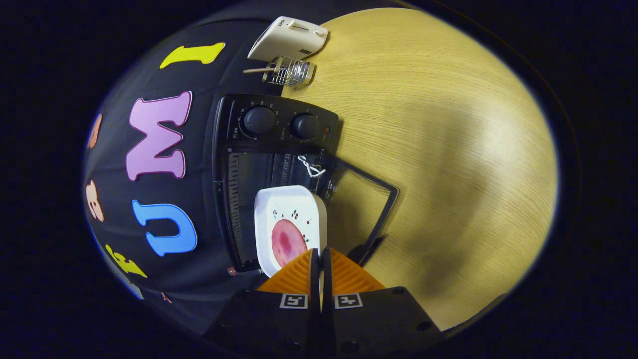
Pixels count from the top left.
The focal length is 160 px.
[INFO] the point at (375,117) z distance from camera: 19.9 cm.
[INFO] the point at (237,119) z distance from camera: 15.1 cm.
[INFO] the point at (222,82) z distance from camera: 38.4 cm.
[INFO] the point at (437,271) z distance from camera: 13.8 cm.
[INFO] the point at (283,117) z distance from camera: 18.4 cm.
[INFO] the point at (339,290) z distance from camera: 7.9 cm.
